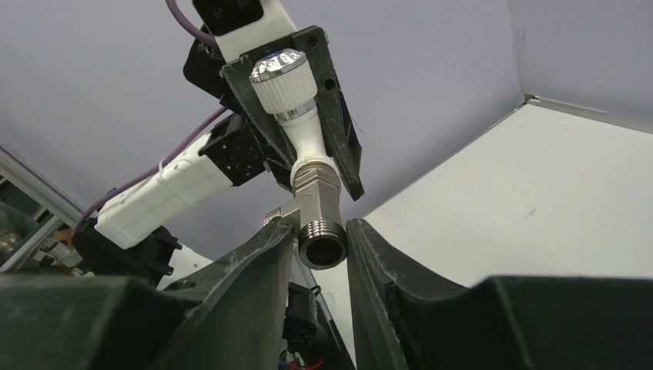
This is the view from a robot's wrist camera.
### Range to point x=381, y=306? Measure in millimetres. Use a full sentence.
The camera is separated from point x=381, y=306 by 78 millimetres.

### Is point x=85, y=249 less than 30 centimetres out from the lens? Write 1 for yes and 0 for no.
0

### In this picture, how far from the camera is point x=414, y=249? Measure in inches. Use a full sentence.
The estimated depth of point x=414, y=249 from the camera is 27.0 inches.

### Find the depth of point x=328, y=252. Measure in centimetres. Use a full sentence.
Point x=328, y=252 has a depth from the camera of 13.4 centimetres.

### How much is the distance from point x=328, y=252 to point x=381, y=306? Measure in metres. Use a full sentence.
The real-world distance between point x=328, y=252 and point x=381, y=306 is approximately 0.057 metres.

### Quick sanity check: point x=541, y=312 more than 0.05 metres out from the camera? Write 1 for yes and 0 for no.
0

